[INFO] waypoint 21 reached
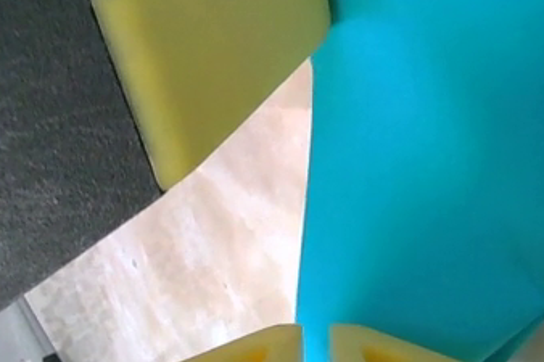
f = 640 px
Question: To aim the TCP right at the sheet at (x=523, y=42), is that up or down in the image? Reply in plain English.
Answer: Camera frame says up.

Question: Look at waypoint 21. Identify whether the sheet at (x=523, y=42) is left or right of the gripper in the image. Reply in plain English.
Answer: That's right.

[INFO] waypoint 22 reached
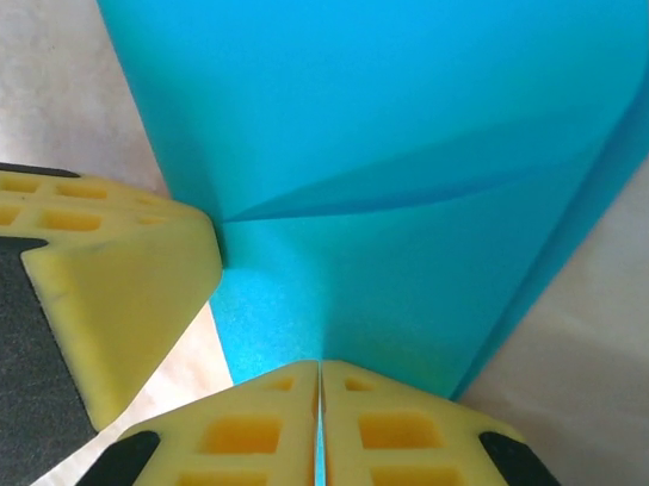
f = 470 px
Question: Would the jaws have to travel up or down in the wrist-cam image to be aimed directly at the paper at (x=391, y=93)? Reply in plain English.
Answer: The gripper should go up.

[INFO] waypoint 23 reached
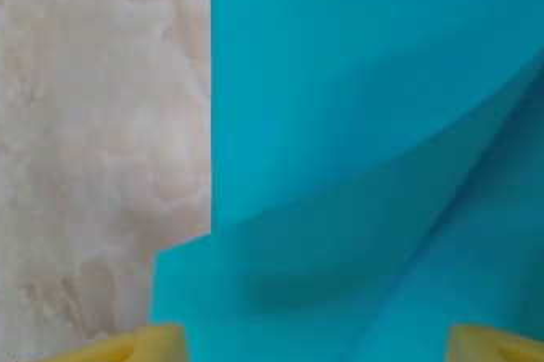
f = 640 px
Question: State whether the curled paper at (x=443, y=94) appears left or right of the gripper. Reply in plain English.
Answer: From what I can see, right.

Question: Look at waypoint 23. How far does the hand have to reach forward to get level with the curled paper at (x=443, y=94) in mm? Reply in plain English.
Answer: About 26 mm along the axis.

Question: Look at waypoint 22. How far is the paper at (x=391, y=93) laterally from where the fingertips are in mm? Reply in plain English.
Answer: About 10 mm right.

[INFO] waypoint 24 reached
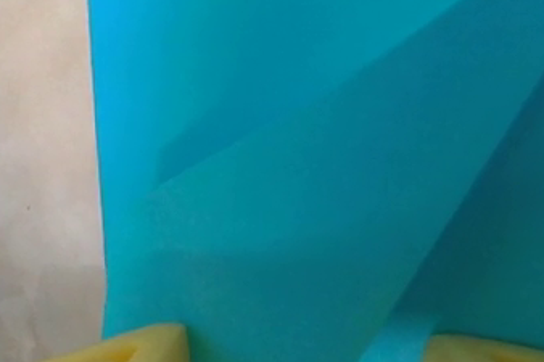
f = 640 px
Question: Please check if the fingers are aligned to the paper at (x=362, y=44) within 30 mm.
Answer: No

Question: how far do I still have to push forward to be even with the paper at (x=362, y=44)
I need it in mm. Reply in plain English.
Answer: I'd say 7 mm.

